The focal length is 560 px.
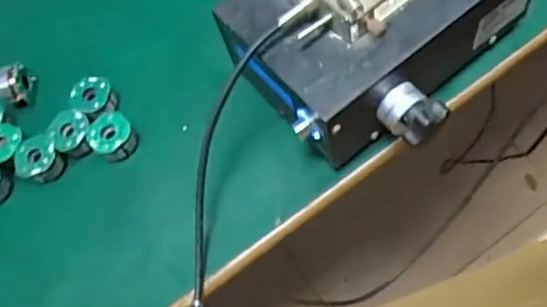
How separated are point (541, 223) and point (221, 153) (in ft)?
2.99

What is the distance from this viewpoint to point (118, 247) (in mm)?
397

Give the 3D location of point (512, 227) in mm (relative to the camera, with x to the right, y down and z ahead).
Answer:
(473, 147, 1110)

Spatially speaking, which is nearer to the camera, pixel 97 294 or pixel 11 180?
pixel 97 294

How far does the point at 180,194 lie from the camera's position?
401 mm

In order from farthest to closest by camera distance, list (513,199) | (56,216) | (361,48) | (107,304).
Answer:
1. (513,199)
2. (56,216)
3. (107,304)
4. (361,48)

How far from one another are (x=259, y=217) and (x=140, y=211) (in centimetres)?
9.0

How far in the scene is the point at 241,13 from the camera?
357 mm

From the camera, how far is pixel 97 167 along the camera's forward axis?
1.380 feet

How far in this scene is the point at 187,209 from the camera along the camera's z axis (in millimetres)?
394

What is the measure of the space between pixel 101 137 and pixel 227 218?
112 mm

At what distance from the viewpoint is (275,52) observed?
0.34 metres

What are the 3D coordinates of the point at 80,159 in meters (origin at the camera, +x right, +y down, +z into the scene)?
(-0.146, 0.005, 0.423)

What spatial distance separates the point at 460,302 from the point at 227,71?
257mm

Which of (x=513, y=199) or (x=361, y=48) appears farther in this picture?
(x=513, y=199)

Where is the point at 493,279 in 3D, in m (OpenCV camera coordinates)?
(0.181, 0.104, 0.462)

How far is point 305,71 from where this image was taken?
33.2 cm

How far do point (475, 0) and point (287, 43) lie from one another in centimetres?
11.5

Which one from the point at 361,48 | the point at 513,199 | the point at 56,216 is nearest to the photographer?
the point at 361,48

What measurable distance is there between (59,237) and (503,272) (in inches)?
14.03

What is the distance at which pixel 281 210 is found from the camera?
0.38 m

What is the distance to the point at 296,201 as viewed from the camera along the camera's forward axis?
14.91 inches

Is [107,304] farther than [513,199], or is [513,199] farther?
[513,199]
